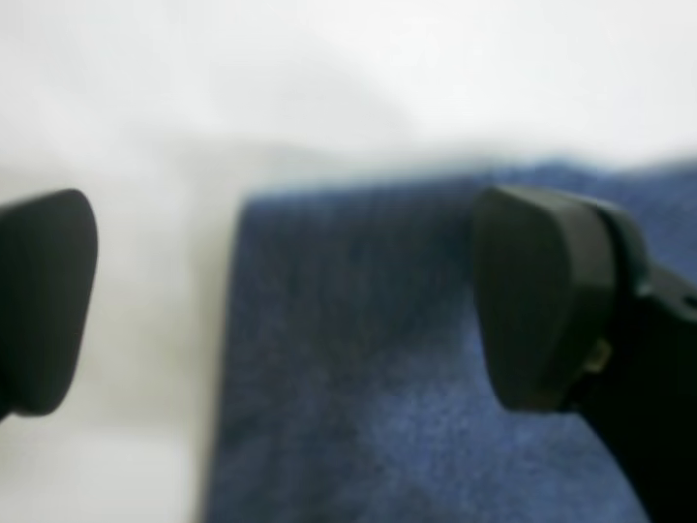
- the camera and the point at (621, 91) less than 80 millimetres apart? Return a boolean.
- False
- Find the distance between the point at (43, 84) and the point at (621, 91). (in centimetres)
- 15.3 centimetres
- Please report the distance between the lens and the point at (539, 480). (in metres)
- 0.143 metres
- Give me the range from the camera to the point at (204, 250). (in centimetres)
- 13.9 centimetres
